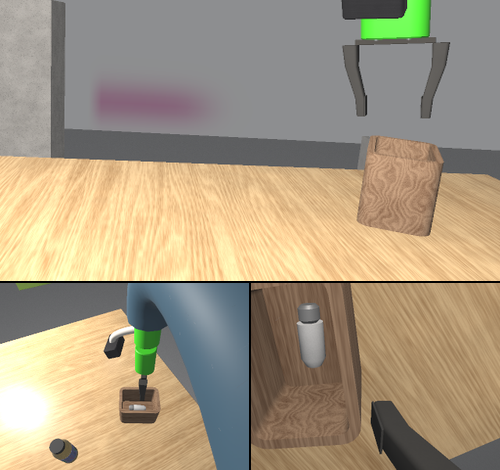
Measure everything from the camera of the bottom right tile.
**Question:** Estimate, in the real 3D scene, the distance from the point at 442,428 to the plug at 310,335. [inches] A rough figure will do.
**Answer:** The distance is about 6 inches.

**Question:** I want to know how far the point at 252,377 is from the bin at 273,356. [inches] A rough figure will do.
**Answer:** Best guess: 2 inches.

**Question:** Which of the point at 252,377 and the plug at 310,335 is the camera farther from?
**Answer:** The plug at 310,335 is farther.

